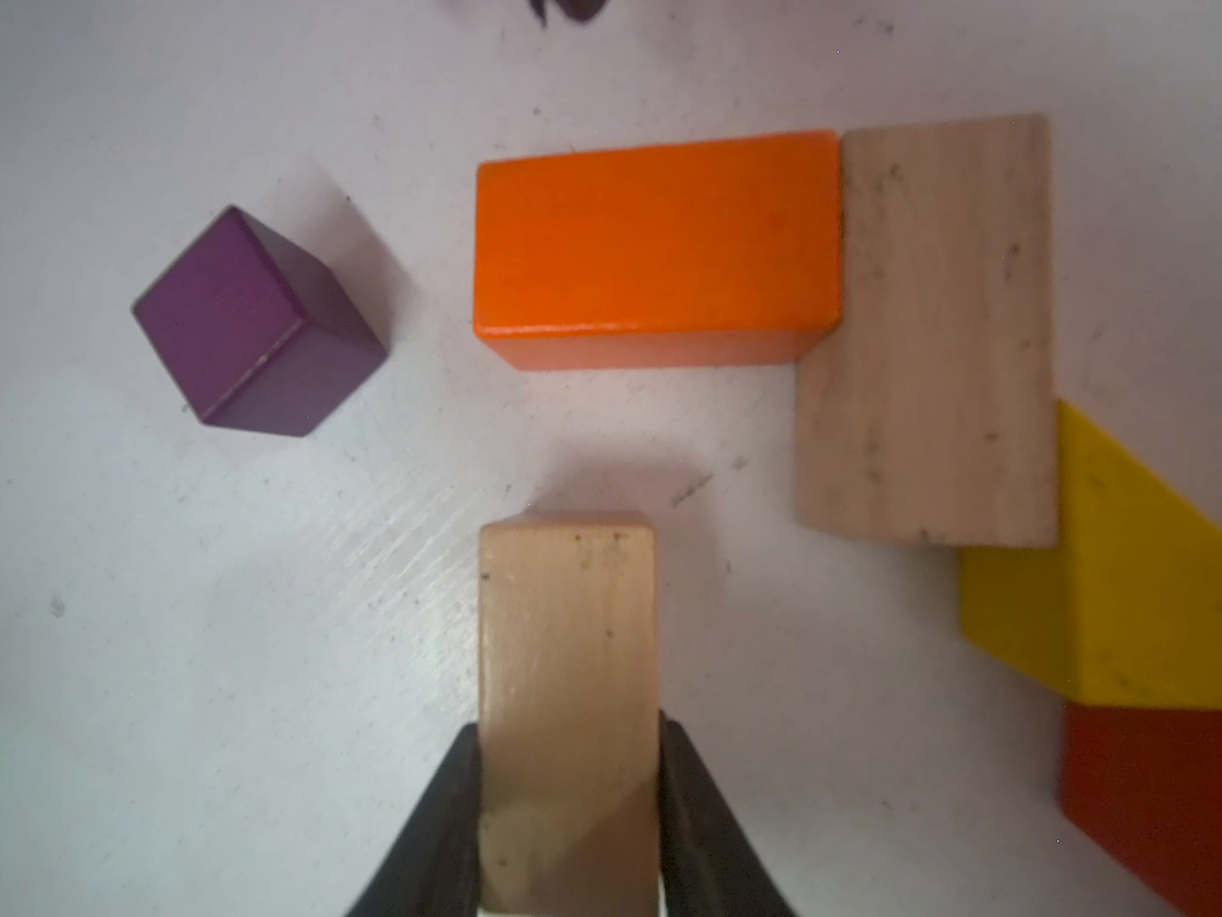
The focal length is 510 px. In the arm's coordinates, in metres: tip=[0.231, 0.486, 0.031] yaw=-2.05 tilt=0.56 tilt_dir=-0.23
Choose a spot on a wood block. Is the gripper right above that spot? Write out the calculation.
Wood block: at (564, 605)
Where the gripper would land: (582, 751)
Error right in the picture ≈ 0.000 m
Error up in the picture ≈ 0.028 m
Picture right, in the arm's axes = (cos(yaw), sin(yaw)) = (cos(-2.05), sin(-2.05)) = (-0.461, -0.887)
Picture up, in the arm's axes = (-sin(yaw), cos(yaw)) = (0.887, -0.461)
Move = error right · picture right + error up · picture up = 0.000 · (-0.461, -0.887) + 0.028 · (0.887, -0.461) = (0.025, -0.013) m
New position = tip + move = (0.231, 0.486) + (0.025, -0.013) = (0.256, 0.473) m
Length of the move = √(0.025² + (-0.013)²) = 0.028 m
Lined up (within 0.02 m)? 0.028 ≥ 0.02, so no
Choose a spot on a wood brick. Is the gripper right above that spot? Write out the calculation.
Wood brick: at (930, 334)
Where the gripper would land: (582, 751)
Error right in the picture ≈ 0.055 m
Error up in the picture ≈ 0.067 m
Picture right, in the arm's axes = (cos(yaw), sin(yaw)) = (cos(-2.05), sin(-2.05)) = (-0.461, -0.887)
Picture up, in the arm's axes = (-sin(yaw), cos(yaw)) = (0.887, -0.461)
Move = error right · picture right + error up · picture up = 0.055 · (-0.461, -0.887) + 0.067 · (0.887, -0.461) = (0.034, -0.080) m
New position = tip + move = (0.231, 0.486) + (0.034, -0.080) = (0.265, 0.406) m
Length of the move = √(0.034² + (-0.080)²) = 0.087 m
Lined up (within 0.02 m)? 0.087 ≥ 0.02, so no
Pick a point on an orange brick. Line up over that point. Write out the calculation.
Orange brick: at (651, 246)
Where the gripper would land: (582, 751)
Error right in the picture ≈ 0.013 m
Error up in the picture ≈ 0.083 m
Picture right, in the arm's axes = (cos(yaw), sin(yaw)) = (cos(-2.05), sin(-2.05)) = (-0.461, -0.887)
Picture up, in the arm's axes = (-sin(yaw), cos(yaw)) = (0.887, -0.461)
Move = error right · picture right + error up · picture up = 0.013 · (-0.461, -0.887) + 0.083 · (0.887, -0.461) = (0.068, -0.050) m
New position = tip + move = (0.231, 0.486) + (0.068, -0.050) = (0.299, 0.436) m
Length of the move = √(0.068² + (-0.050)²) = 0.084 m
Lined up to begin with (within 0.02 m)? 0.084 ≥ 0.02, so no
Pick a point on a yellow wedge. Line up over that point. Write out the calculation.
Yellow wedge: at (1136, 586)
Where the gripper would land: (582, 751)
Error right in the picture ≈ 0.081 m
Error up in the picture ≈ 0.032 m
Picture right, in the arm's axes = (cos(yaw), sin(yaw)) = (cos(-2.05), sin(-2.05)) = (-0.461, -0.887)
Picture up, in the arm's axes = (-sin(yaw), cos(yaw)) = (0.887, -0.461)
Move = error right · picture right + error up · picture up = 0.081 · (-0.461, -0.887) + 0.032 · (0.887, -0.461) = (-0.009, -0.087) m
New position = tip + move = (0.231, 0.486) + (-0.009, -0.087) = (0.222, 0.399) m
Length of the move = √((-0.009)² + (-0.087)²) = 0.087 m
Lined up to begin with (within 0.02 m)? 0.087 ≥ 0.02, so no
